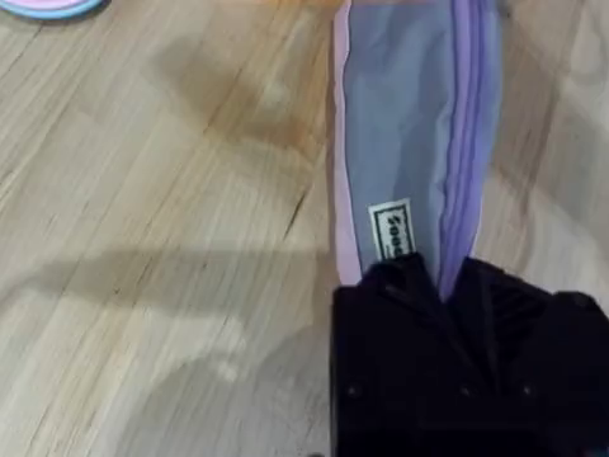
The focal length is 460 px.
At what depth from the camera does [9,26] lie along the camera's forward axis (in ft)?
0.861

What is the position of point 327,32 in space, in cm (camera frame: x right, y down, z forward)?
(1.5, -12.4, 29.5)

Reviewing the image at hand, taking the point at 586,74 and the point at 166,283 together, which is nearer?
the point at 166,283

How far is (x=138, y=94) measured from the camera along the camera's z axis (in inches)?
10.47

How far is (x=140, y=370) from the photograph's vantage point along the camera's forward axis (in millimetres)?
236

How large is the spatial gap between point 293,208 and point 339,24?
11.9 centimetres

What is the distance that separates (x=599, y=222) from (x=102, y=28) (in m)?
0.332

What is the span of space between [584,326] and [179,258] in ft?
0.622

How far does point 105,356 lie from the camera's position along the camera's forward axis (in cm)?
23.4

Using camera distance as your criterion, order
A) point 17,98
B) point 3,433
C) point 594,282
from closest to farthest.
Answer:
point 3,433, point 17,98, point 594,282

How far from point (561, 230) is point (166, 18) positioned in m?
0.278

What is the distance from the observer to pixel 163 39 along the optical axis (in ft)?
0.903

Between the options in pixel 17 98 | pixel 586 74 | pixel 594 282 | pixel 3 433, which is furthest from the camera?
pixel 586 74

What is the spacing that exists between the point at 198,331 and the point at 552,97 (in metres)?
0.278

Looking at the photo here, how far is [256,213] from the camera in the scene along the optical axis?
26.2cm

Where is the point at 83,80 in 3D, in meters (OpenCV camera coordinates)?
(-0.123, -0.082, 0.263)

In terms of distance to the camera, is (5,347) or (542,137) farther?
(542,137)

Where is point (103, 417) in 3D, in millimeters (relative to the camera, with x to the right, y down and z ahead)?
(-98, 92, 228)

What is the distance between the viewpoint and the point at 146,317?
0.792 ft

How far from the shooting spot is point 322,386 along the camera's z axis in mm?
248

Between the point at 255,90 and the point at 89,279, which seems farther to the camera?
the point at 255,90

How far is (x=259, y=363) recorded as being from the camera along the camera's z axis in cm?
24.5

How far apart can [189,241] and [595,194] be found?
0.264 metres
